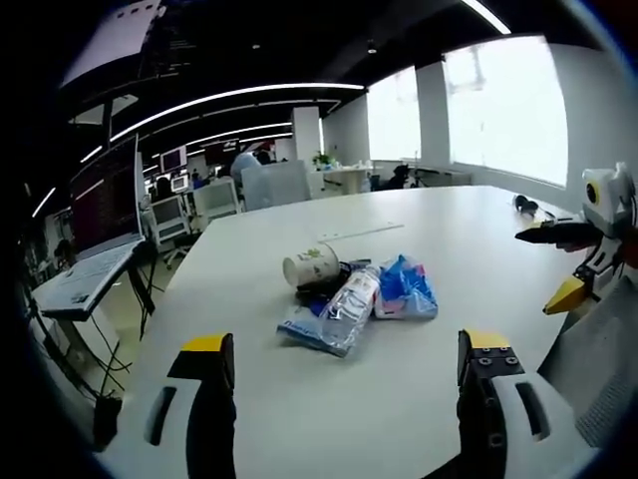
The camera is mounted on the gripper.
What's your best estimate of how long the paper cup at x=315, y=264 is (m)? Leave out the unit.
0.097
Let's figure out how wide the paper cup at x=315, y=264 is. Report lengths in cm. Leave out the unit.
5.3
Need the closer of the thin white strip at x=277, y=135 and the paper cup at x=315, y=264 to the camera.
paper cup
